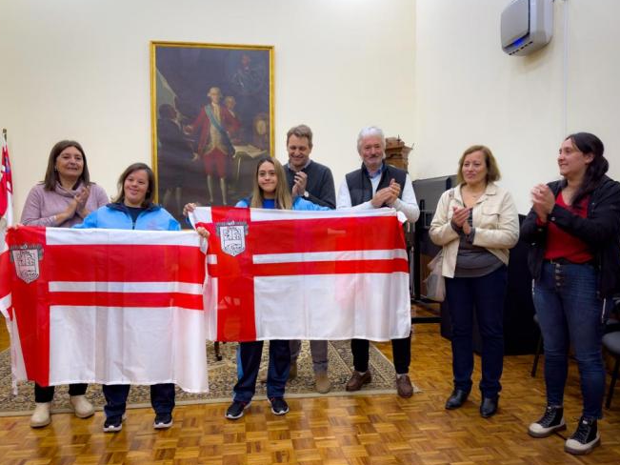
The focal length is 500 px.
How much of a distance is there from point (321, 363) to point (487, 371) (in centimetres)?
103

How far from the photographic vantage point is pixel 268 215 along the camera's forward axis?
9.45 feet

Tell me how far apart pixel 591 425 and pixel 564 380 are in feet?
0.77

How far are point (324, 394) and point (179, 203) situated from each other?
165 inches

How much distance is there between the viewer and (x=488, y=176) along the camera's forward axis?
283 cm

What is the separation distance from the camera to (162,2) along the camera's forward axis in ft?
21.7

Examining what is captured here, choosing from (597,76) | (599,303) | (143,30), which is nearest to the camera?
(599,303)

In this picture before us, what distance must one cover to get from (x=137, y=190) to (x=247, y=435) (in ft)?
4.64

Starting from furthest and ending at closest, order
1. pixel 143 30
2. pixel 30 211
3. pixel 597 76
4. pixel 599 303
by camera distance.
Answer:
1. pixel 143 30
2. pixel 597 76
3. pixel 30 211
4. pixel 599 303

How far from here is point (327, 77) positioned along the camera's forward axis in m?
6.99

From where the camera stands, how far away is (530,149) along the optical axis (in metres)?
4.56

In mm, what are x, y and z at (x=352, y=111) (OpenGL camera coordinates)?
(601, 1703, -7046)

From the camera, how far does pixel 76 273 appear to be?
2.65m

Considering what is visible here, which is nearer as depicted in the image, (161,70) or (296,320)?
(296,320)

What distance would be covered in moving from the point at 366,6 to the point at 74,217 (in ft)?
18.3

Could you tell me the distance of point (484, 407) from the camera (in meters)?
2.80

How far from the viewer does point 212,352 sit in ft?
14.1

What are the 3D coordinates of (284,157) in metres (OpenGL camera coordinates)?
(-0.35, 1.02, -6.85)

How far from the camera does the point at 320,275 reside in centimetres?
296

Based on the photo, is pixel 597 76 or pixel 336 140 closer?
pixel 597 76

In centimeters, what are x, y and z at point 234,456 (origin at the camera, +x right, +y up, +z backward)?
(-35, -105, -232)

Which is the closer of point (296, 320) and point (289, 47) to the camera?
point (296, 320)

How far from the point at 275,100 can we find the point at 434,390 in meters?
4.78
